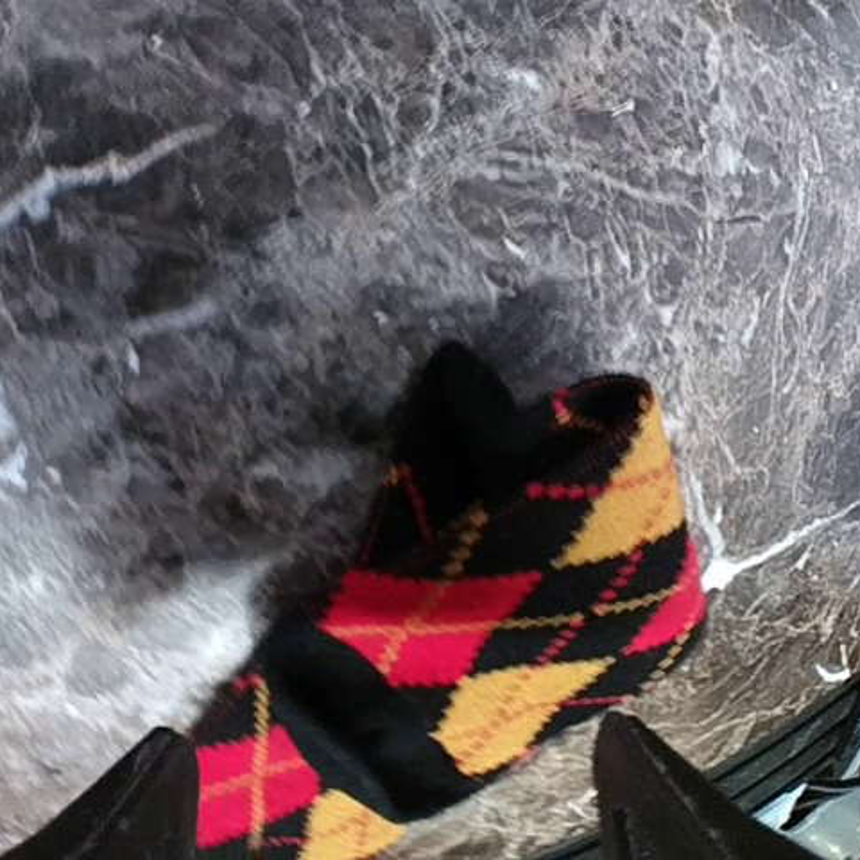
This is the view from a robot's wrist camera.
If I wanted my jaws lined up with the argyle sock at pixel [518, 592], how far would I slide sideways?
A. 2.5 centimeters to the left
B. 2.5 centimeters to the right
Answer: B
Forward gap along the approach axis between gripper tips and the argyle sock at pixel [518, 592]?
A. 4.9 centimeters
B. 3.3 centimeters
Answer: B
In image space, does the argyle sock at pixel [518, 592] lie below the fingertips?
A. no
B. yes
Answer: A
